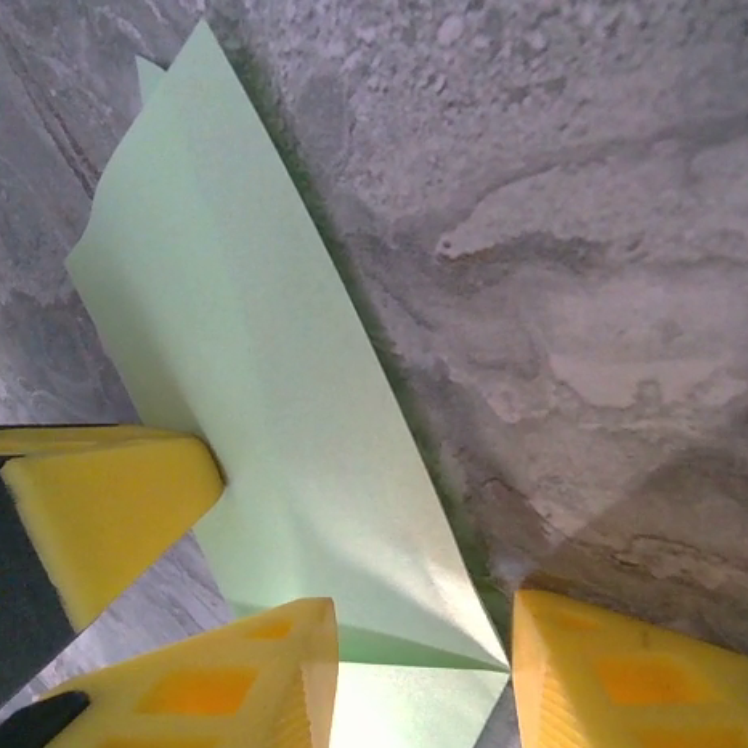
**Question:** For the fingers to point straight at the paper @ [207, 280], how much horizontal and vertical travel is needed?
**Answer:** left 1.6 inches, up 1.6 inches

